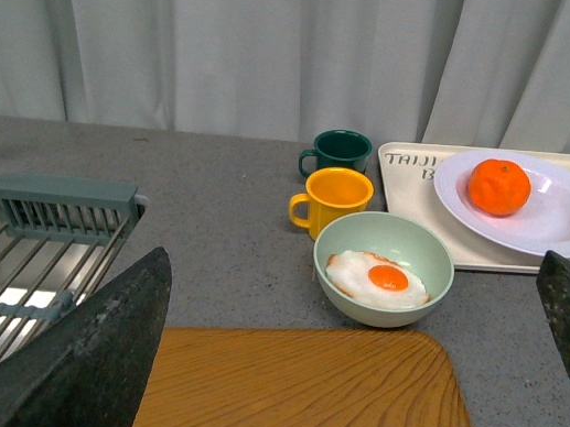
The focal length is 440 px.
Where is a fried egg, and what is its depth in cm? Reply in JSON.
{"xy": [378, 282], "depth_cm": 43.7}
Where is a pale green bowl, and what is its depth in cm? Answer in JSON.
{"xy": [393, 237], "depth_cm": 47.8}
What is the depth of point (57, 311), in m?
0.457
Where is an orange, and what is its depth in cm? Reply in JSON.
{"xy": [498, 185], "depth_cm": 54.8}
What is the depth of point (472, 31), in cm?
59.1
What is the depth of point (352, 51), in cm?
64.0
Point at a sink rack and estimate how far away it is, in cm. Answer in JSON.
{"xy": [47, 240], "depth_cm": 60.5}
